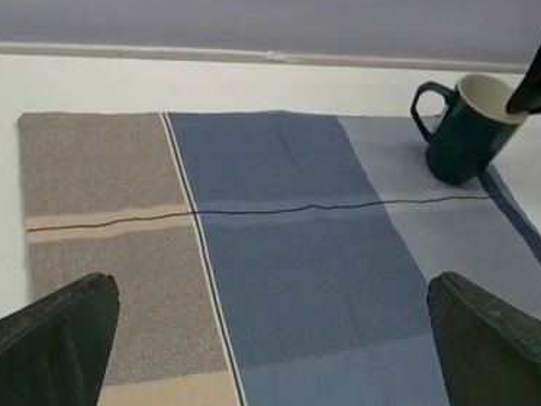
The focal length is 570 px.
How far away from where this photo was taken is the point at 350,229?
0.577 metres

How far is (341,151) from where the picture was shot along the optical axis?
0.653 meters

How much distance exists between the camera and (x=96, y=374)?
136 millimetres

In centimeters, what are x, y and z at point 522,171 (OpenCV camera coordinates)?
(32.6, -4.0, 71.8)

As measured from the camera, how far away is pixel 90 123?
23.32 inches

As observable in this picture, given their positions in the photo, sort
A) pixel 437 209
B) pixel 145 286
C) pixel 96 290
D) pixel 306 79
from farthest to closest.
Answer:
pixel 306 79, pixel 437 209, pixel 145 286, pixel 96 290

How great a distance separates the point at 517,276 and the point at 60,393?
0.563m

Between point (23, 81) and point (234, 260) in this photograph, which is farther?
point (23, 81)

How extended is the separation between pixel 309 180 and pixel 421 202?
0.428 ft

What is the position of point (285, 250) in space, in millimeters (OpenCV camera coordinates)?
(14, 45, 540)

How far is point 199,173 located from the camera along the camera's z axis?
22.79 inches

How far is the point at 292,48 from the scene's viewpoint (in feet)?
2.570

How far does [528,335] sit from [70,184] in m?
0.497

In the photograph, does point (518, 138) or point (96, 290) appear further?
point (518, 138)

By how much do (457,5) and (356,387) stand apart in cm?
58.4

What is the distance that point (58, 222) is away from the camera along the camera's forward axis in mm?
504

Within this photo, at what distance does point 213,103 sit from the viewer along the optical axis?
0.661 m

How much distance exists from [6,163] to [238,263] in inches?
9.24

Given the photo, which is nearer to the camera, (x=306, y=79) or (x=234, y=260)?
(x=234, y=260)

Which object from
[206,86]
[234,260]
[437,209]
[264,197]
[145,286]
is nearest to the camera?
[145,286]

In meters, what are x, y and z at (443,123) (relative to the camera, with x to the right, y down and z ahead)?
(0.191, -0.087, 0.622)

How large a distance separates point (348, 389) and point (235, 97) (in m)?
0.368

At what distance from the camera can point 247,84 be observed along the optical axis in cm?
70.2
